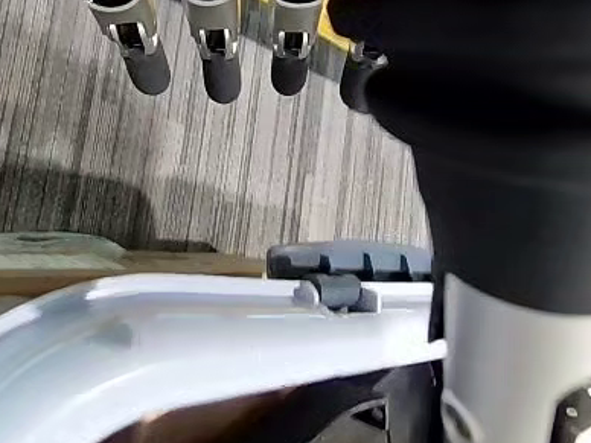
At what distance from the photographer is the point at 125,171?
50.8cm

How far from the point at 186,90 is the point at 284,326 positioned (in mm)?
493

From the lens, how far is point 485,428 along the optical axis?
8.2cm

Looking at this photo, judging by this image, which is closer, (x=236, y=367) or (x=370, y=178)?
(x=236, y=367)

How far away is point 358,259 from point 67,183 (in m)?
0.375

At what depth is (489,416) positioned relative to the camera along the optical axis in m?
0.080

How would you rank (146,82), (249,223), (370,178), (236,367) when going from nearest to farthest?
(236,367) < (146,82) < (249,223) < (370,178)

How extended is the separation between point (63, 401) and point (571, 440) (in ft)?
0.273

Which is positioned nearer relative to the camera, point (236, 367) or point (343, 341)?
point (236, 367)

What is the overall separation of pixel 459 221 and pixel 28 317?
0.082 m

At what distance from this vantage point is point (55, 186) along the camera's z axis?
45.5cm

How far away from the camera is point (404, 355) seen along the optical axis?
0.164 m

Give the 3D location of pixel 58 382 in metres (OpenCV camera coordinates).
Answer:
(-0.043, 0.029, 0.085)

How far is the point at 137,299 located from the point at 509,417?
2.86 inches

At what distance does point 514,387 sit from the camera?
0.245 ft

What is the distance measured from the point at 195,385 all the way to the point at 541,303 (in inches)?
2.72

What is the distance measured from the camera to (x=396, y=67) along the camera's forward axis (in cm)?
6.3

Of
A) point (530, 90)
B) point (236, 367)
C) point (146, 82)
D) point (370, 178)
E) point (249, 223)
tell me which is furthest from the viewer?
point (370, 178)

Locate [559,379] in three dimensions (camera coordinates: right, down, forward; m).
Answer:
(0.036, 0.022, 0.072)

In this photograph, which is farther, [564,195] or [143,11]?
[143,11]

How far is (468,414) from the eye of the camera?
0.271 feet

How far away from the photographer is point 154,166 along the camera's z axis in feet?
1.748

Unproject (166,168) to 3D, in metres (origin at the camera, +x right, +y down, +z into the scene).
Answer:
(-0.152, -0.063, 0.545)
